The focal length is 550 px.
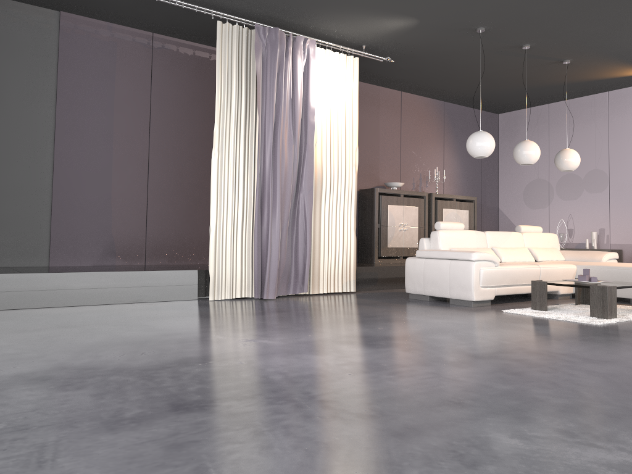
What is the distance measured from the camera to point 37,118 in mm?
5655

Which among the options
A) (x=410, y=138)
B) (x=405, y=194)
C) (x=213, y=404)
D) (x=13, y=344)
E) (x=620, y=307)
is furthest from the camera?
(x=410, y=138)

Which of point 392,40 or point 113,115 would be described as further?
point 392,40

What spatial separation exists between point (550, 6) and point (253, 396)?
5.04m

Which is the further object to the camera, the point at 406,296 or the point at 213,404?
the point at 406,296

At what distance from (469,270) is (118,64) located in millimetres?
4401

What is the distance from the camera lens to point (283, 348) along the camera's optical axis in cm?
314

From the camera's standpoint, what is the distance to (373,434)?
1.77 meters

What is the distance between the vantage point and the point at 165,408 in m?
2.00

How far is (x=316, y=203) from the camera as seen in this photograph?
6.22 m

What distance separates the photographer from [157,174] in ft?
20.8

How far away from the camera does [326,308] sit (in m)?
5.01

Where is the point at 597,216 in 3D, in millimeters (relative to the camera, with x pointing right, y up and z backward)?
(4399, -99, -8535)

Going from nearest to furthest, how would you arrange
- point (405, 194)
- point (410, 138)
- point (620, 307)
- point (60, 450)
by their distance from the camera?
1. point (60, 450)
2. point (620, 307)
3. point (405, 194)
4. point (410, 138)

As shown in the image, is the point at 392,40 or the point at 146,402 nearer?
the point at 146,402

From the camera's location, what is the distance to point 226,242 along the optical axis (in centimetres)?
558

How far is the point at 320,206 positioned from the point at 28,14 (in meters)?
3.66

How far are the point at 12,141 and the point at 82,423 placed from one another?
14.9 ft

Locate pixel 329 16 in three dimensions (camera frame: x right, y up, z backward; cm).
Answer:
(14, 206, -583)

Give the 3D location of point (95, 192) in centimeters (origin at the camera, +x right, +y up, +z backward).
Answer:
(-239, 19, -594)

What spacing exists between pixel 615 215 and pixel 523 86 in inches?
94.9

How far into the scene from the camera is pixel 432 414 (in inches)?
78.2

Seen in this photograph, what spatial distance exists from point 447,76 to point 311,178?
3.10 meters
